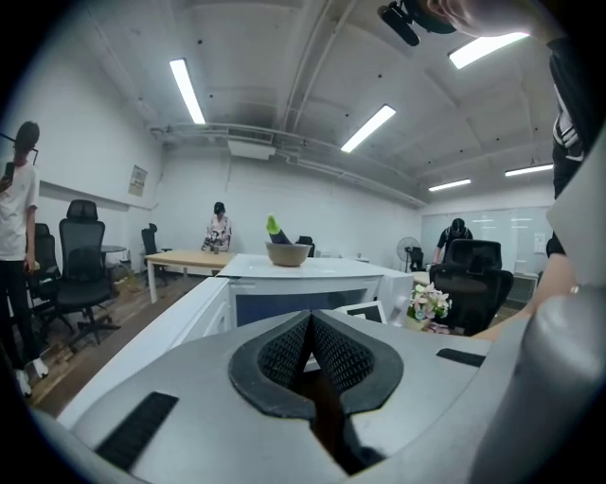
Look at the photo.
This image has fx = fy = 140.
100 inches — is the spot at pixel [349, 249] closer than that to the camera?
no
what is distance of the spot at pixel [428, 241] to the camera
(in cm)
425.4 centimetres
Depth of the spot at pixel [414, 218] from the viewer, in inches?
186.3 inches
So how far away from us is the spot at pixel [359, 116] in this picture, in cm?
228.0 centimetres
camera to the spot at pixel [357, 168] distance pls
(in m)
3.819 metres
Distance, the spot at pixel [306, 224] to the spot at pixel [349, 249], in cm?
143.6 centimetres
